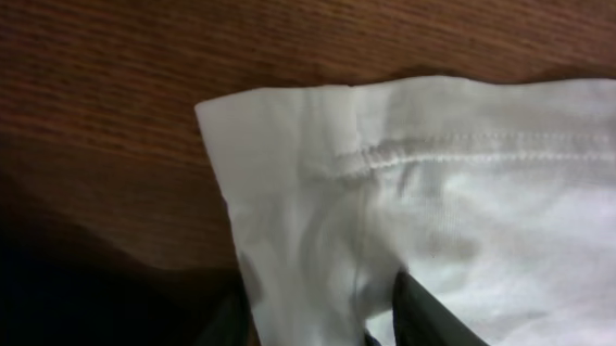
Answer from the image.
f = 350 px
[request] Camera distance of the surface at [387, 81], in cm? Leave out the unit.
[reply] 9.6
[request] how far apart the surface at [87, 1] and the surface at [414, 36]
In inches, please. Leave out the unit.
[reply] 3.4
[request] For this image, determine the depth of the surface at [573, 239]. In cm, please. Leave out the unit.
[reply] 9.5
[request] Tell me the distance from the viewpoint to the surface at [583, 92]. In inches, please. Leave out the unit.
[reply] 3.7
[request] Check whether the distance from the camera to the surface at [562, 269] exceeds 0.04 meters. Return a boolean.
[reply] True
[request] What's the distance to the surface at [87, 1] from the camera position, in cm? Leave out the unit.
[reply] 9.2
